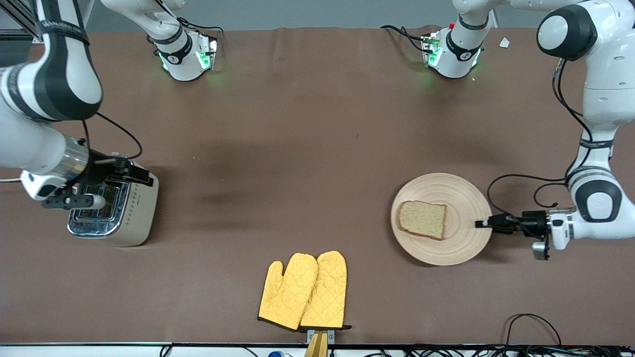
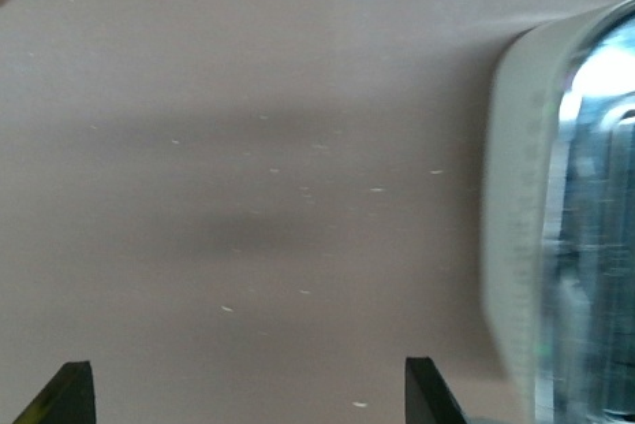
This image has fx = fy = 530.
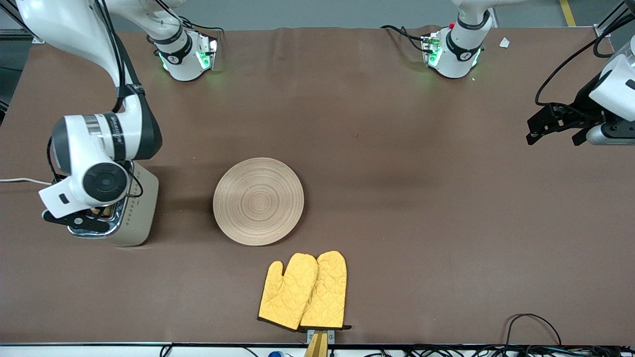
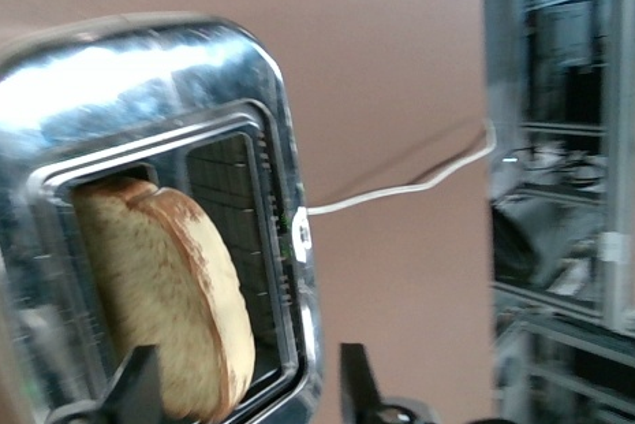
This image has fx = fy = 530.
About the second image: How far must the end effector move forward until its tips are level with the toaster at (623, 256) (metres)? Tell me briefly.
Approx. 0.068 m.
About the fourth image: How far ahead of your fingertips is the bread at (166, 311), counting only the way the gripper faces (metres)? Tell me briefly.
I'd say 0.042 m.
